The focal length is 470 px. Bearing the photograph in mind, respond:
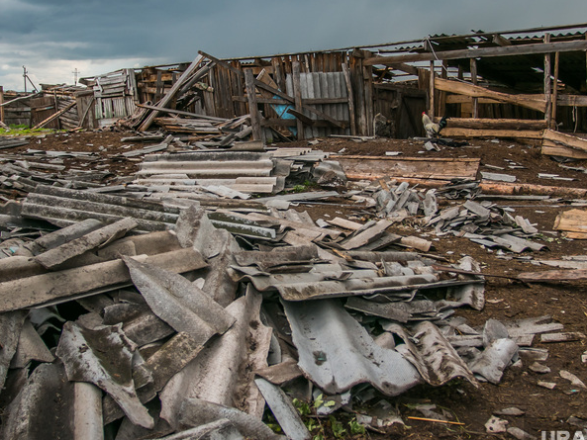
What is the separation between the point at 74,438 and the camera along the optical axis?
8.00 ft

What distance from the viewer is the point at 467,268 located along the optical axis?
5.34m

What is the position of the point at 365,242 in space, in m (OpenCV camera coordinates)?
(0.84, 0.26, 5.58)

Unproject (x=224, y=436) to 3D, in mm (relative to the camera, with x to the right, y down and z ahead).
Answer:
(-365, 1135, 2470)

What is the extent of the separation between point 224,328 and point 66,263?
4.18ft

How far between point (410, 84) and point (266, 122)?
714cm

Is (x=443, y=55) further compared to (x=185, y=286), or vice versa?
(x=443, y=55)

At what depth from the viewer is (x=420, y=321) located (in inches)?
158

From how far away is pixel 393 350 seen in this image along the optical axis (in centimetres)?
348

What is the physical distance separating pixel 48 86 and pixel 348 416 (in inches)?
1177

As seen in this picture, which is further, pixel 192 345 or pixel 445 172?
pixel 445 172

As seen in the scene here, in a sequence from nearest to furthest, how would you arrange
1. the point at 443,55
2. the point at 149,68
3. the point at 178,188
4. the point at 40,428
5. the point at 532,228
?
the point at 40,428
the point at 532,228
the point at 178,188
the point at 443,55
the point at 149,68

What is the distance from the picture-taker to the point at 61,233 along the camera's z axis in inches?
157

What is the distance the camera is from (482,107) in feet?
56.4

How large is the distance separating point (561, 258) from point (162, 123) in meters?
12.2

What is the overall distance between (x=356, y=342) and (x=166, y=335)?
137 cm

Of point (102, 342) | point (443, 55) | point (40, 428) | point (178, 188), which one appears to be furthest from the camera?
point (443, 55)

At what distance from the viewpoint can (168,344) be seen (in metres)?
3.08

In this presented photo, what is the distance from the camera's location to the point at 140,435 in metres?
2.63

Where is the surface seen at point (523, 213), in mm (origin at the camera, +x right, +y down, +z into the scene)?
(3726, -119, 7899)

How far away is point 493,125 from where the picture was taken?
42.8 ft

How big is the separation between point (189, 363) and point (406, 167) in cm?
820

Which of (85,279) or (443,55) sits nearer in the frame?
(85,279)
